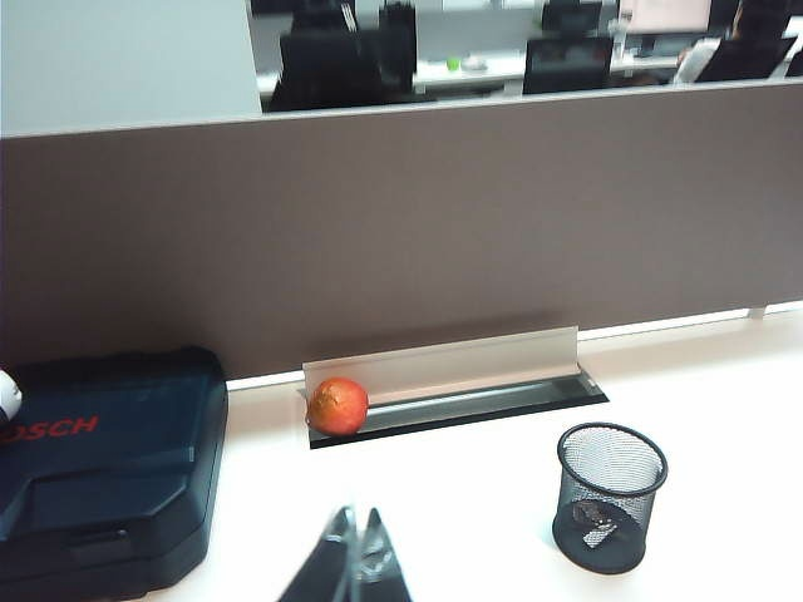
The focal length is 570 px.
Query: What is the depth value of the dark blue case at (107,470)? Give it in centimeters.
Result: 50.8 cm.
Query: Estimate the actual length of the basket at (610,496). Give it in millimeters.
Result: 130 mm.
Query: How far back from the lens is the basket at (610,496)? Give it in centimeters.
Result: 46.0 cm.
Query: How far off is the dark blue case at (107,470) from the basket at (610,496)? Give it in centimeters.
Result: 43.3 cm.
